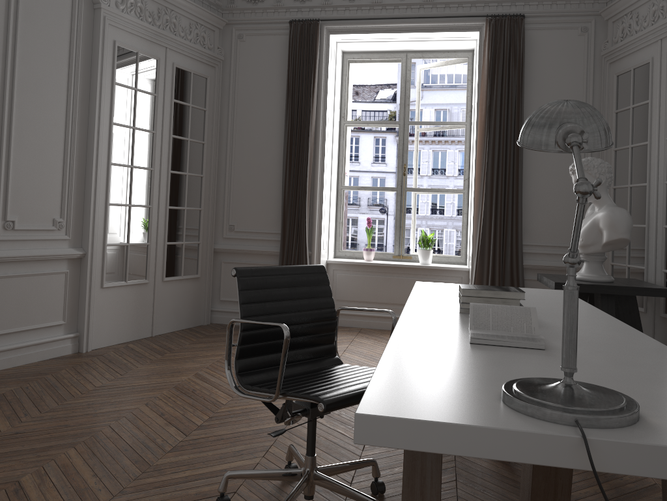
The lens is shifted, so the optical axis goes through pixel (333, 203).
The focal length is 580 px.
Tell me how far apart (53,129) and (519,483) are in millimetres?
3848

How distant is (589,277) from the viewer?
417 centimetres

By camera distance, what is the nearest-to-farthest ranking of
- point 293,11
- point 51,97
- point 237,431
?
point 237,431 < point 51,97 < point 293,11

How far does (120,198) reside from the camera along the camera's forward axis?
4.84m

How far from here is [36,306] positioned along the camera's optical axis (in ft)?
13.8

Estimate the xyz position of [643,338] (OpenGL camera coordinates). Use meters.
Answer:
(1.09, -0.47, -2.02)

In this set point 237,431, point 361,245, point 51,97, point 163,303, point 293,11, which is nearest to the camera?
point 237,431

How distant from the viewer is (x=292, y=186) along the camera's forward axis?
5.79 meters

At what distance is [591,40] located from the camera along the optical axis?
539cm

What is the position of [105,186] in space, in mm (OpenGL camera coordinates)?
(-1857, 137, -4695)

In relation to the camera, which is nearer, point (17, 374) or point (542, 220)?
point (17, 374)

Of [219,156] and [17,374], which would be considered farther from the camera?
[219,156]

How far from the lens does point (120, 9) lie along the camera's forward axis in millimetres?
4771

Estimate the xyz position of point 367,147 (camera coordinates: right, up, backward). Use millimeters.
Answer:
(552, 902, -9299)

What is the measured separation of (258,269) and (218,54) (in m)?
4.15

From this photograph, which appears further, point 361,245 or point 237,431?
point 361,245

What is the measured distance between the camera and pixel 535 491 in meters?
1.43

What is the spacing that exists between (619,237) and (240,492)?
3003 millimetres

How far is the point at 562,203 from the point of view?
17.7ft

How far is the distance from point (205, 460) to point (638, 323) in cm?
324

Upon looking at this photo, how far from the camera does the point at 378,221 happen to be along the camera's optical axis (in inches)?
364

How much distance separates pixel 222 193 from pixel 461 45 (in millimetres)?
2966

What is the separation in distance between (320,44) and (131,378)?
362cm
